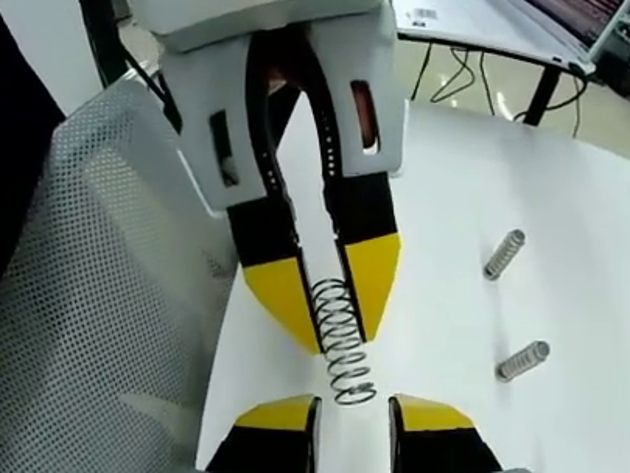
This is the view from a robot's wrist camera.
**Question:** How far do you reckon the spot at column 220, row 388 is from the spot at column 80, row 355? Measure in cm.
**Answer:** 10.3

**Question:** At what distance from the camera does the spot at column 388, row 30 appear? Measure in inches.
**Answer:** 3.8

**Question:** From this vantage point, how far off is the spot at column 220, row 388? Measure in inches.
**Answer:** 8.4

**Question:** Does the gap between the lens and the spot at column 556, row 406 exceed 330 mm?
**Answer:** nope

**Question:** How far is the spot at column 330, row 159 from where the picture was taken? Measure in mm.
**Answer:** 116

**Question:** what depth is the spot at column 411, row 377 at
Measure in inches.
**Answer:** 8.4

